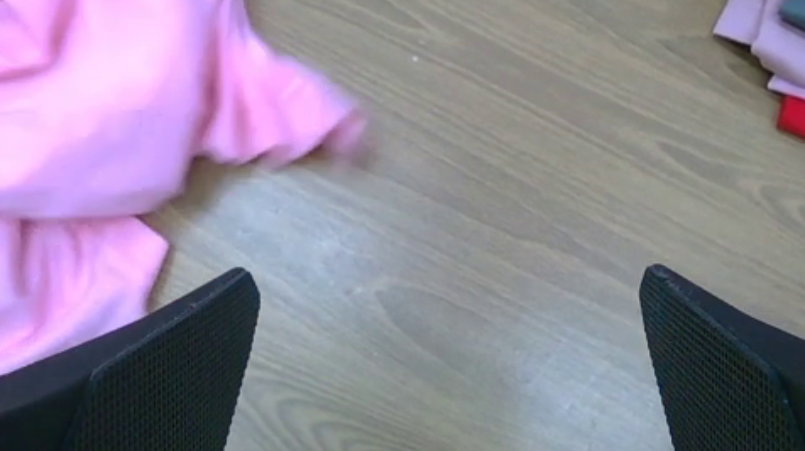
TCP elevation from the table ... 180 millimeters
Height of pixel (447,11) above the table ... 0 millimeters
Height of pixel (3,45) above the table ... 41 millimeters
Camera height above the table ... 328 millimeters
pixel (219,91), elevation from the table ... 17 millimeters
